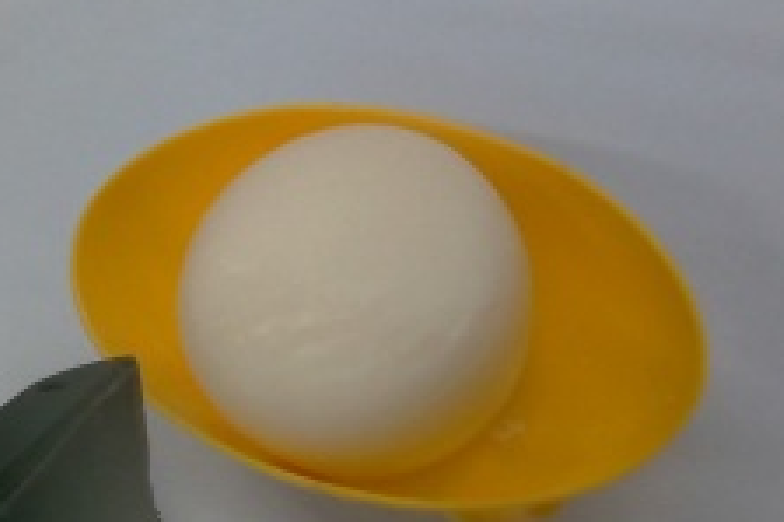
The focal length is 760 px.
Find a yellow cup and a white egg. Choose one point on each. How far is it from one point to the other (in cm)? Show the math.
Yellow cup: pixel (603, 401), depth ≈ 14.7 cm
White egg: pixel (355, 296), depth ≈ 13.3 cm
Offset across the image ≈ 5.0 cm
Depth offset = 14.7 - 13.3 = 1.4 cm
Total distance = √(offset across the image² + depth offset²) = √(5.0² + 1.4²) = 5.2 cm
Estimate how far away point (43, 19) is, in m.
0.270
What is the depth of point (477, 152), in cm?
15.4
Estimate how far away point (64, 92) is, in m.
0.254
